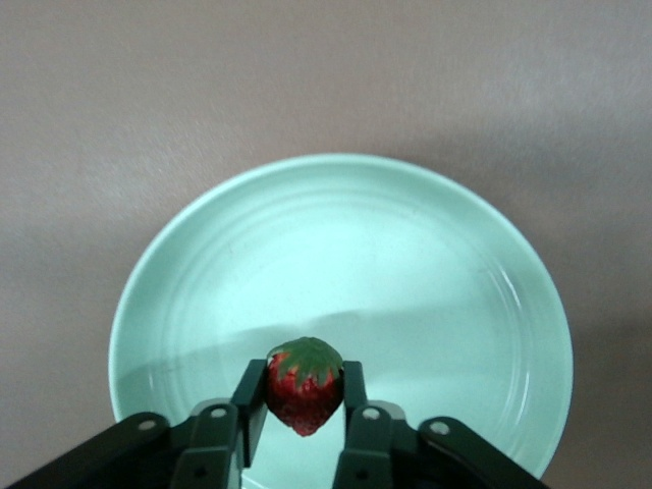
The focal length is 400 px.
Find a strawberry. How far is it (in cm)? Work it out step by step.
Location: (302, 384)
Edge pixels: (304, 337), (304, 435)
Span in pixels = 435 - 337 = 98 px
Physical span ≈ 3.6 cm
Distance = focal length × physical span / span in pixels = 400 × 3.6 / 98 = 14.7 cm
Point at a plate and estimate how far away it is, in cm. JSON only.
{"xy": [428, 275], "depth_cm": 17.9}
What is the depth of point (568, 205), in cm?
17.7
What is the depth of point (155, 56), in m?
0.169
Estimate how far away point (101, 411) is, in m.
0.201
